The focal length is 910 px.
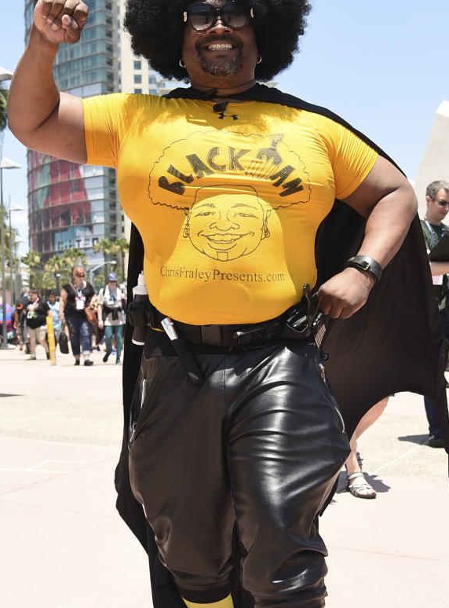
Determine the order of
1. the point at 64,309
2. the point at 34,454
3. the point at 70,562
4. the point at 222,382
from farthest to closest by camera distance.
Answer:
the point at 64,309 > the point at 34,454 > the point at 70,562 > the point at 222,382

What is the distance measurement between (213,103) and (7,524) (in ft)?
9.62

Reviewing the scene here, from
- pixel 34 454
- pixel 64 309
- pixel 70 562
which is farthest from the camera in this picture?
pixel 64 309

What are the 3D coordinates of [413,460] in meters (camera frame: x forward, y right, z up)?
(6.75, 1.42, -1.17)

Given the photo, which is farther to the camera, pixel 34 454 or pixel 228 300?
pixel 34 454

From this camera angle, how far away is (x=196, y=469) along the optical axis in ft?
7.56

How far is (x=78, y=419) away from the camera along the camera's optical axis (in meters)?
8.84

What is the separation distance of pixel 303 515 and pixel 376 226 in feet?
2.78

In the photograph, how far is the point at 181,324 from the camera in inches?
92.6

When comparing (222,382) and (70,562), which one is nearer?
(222,382)

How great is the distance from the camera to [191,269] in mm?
2312

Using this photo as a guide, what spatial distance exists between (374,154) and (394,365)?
32.3 inches

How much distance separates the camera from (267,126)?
2394 millimetres

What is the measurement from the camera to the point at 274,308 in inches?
91.3

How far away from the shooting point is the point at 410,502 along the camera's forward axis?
17.5 feet

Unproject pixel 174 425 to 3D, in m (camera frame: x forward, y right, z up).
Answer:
(2.32, -0.13, -0.31)

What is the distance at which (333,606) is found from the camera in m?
3.53

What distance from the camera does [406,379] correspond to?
3.12 meters

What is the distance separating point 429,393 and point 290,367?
3.22 feet

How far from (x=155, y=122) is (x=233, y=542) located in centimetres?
120

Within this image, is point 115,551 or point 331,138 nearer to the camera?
point 331,138

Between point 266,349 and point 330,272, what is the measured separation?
59cm

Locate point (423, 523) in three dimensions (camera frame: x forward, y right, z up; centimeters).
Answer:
(485, 108, -119)
